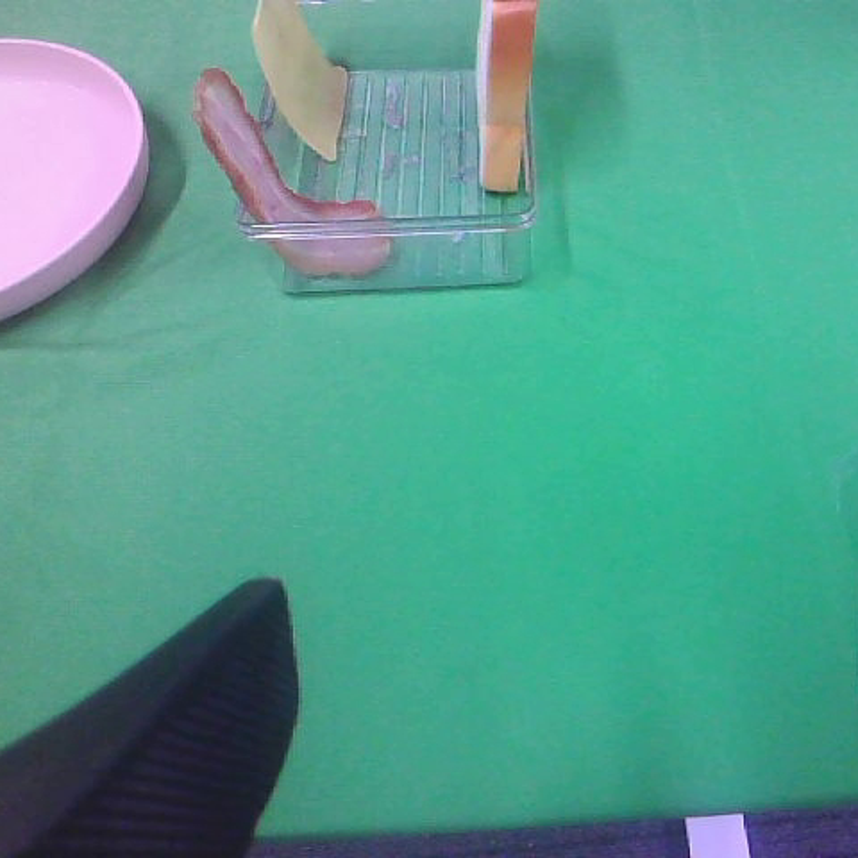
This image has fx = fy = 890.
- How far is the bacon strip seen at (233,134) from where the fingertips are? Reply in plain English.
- 33.9 centimeters away.
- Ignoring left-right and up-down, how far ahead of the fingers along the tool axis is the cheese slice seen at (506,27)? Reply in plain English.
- Approx. 31.7 centimeters.
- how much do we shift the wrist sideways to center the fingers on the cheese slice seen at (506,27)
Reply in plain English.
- It comes to 1.8 centimeters left.
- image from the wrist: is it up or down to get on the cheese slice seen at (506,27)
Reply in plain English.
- Go up.
